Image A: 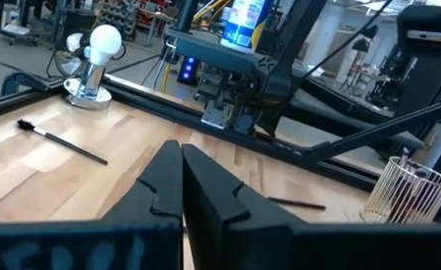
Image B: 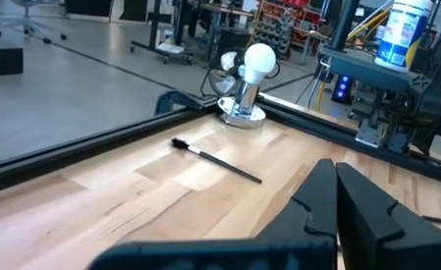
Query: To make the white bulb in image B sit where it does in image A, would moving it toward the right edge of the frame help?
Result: no
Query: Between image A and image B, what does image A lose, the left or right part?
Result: left
